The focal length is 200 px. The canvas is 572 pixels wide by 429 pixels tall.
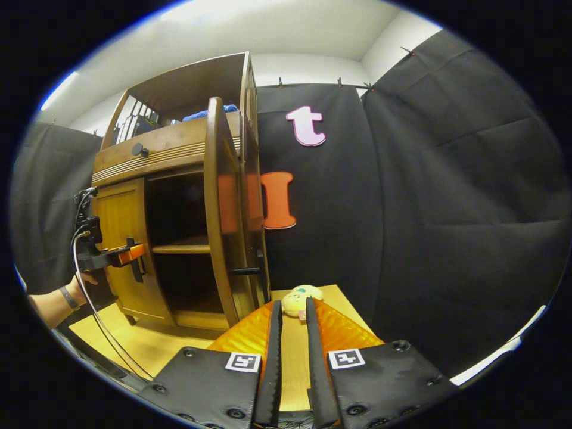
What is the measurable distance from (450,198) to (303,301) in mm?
750

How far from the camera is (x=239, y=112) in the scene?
399 mm

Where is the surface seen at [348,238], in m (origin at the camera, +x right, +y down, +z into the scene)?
(0.307, 0.131, 0.900)

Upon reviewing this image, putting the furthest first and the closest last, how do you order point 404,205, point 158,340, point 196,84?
point 404,205
point 196,84
point 158,340

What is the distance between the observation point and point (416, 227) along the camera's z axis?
738 millimetres

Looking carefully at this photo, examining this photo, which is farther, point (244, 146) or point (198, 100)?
point (198, 100)

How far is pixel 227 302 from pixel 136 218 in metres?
0.411

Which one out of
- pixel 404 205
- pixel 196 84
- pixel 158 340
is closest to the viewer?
pixel 158 340

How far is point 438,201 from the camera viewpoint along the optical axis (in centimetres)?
62.2

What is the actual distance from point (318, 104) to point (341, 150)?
0.353m

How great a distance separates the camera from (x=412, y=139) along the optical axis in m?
0.716

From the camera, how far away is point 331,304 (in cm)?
65.7

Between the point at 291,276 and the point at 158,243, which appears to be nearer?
the point at 158,243

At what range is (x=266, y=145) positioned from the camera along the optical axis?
0.884 metres

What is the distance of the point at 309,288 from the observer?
2.346 ft

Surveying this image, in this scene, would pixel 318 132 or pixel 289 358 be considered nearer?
pixel 289 358

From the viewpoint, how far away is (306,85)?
3.015ft

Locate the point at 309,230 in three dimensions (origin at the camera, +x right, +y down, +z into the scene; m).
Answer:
(0.112, 0.085, 0.896)

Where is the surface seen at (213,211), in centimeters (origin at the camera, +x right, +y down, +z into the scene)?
(-5.9, -0.3, 14.6)

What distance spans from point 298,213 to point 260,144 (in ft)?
1.407

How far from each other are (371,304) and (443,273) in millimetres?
481

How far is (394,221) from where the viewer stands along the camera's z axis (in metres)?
0.867

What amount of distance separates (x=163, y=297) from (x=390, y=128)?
4.175 feet
